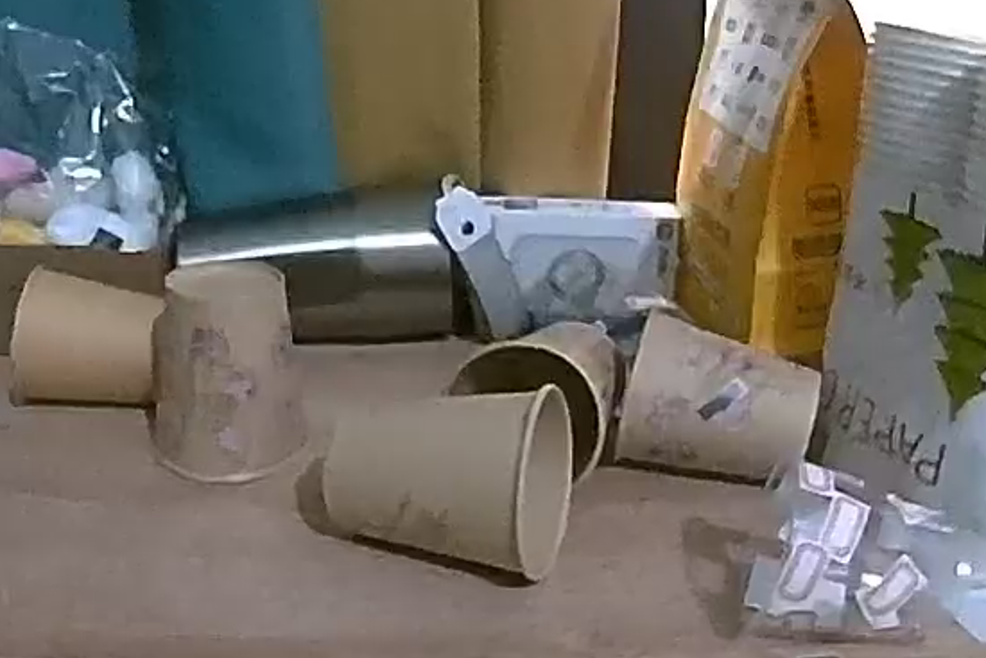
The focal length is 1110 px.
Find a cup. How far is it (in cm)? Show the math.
Location: (470, 483)
Edges: (333, 439), (570, 488)
Apparent size = sqrt((570 - 333)^2 + (488 - 439)^2) = 242 px
Physical size ≈ 9.6 cm
Distance = focal length * physical size / apparent size = 1110 * 9.6 / 242 = 44.0 cm
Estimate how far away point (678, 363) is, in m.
0.47
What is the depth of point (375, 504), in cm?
42.6
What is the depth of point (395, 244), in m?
0.61
